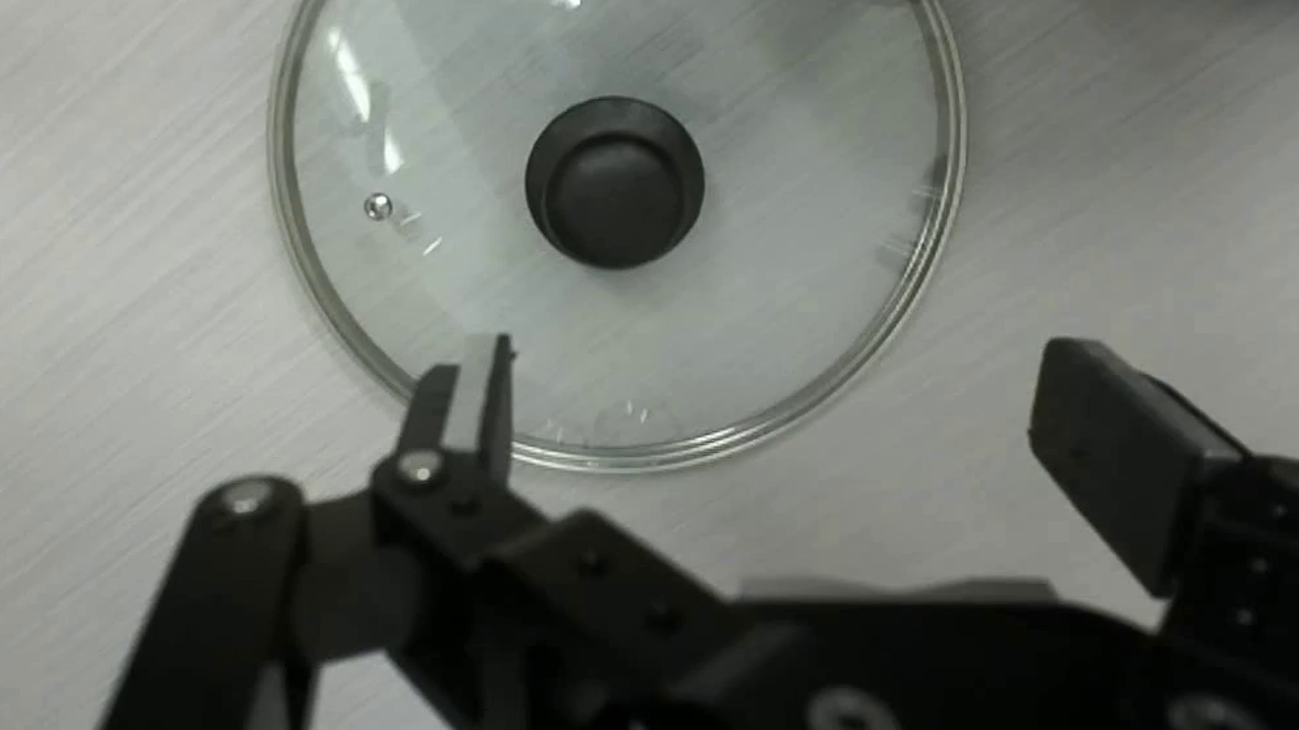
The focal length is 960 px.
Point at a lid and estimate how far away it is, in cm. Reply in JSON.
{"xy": [620, 118], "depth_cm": 30.2}
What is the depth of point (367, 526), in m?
0.112
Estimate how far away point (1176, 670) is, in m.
0.077
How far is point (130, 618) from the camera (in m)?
0.444
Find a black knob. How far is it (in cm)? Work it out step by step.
Pixel: (614, 173)
Edge pixels: (526, 183), (703, 183)
Size in pixels = 703 - 526 = 177 px
Real size ≈ 5.6 cm
Depth = focal length · real size / size in pixels = 960 · 5.6 / 177 = 30.4 cm
